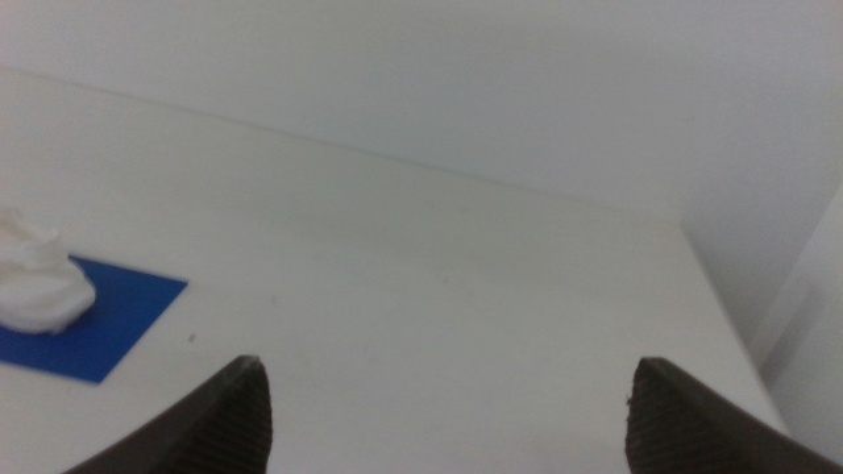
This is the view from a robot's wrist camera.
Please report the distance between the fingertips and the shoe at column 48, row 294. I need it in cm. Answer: 30.4 cm
